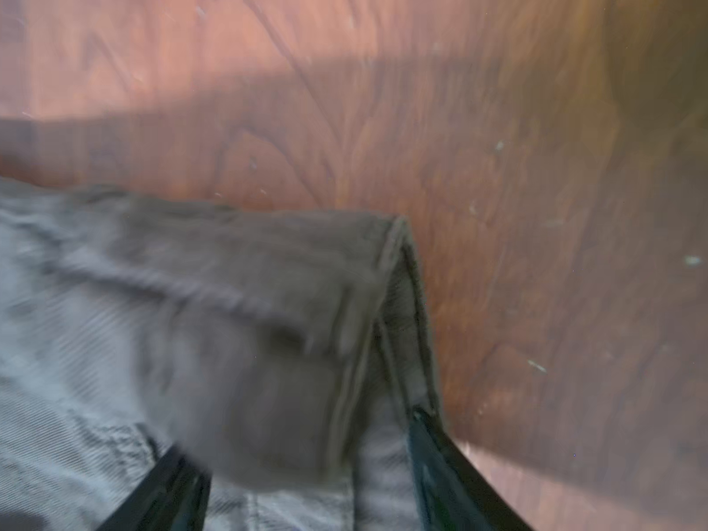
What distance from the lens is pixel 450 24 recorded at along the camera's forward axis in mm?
76

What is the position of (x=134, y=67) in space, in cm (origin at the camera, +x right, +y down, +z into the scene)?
(-7.9, -6.6, 9.7)

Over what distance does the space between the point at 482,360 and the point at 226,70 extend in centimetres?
11.3

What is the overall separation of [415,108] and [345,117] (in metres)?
0.019

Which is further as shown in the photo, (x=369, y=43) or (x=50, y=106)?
(x=50, y=106)

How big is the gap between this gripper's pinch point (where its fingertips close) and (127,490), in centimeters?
9.3

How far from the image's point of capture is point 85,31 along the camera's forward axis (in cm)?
9.9

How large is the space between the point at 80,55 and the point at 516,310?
0.561ft

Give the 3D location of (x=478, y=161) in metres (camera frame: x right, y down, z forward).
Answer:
(0.031, -0.025, 0.081)

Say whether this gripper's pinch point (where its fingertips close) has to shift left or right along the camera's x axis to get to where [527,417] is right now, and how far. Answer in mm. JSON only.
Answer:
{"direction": "right", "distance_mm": 59}

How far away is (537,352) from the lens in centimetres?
8.7

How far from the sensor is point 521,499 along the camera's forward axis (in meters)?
0.096

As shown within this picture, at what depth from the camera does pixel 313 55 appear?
0.276ft

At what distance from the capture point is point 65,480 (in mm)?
117

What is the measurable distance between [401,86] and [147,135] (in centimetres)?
9.0

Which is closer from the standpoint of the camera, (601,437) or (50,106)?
(601,437)

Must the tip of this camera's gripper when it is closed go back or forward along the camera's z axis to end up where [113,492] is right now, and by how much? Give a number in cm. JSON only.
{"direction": "forward", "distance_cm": 2.0}

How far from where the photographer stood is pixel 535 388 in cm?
8.9

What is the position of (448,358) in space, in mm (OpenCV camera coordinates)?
(27, 25, 92)

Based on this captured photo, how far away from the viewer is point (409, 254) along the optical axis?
0.087 metres

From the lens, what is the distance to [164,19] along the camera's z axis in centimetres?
9.2

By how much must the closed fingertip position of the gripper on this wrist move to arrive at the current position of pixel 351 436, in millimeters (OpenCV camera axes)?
(10, 1, 1)

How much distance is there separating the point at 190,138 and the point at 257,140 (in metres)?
0.026
